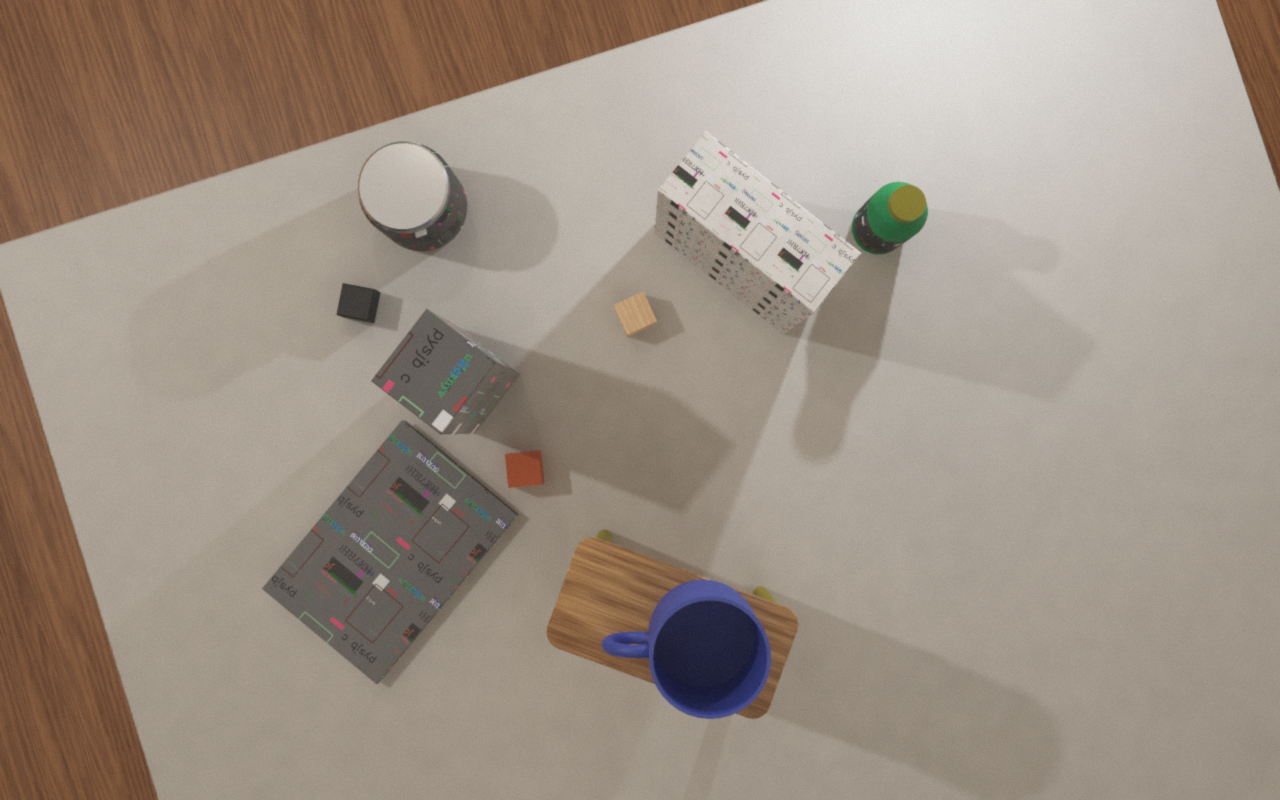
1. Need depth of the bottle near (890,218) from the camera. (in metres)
1.14
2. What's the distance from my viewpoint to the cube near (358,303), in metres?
1.23
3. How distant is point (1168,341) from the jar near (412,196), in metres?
0.71
